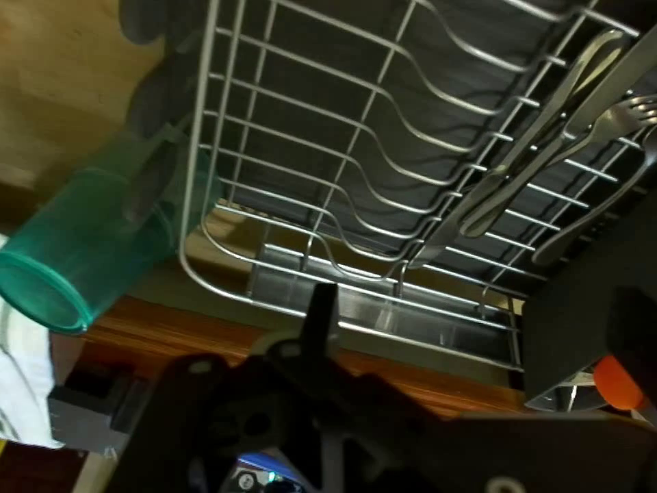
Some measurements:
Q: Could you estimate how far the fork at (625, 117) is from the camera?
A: about 302 mm
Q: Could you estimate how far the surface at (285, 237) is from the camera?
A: about 436 mm
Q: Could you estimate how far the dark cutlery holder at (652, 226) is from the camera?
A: about 330 mm
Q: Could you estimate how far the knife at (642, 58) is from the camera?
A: about 273 mm
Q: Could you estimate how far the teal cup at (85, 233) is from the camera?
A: about 325 mm
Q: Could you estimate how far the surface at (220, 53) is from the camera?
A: about 311 mm
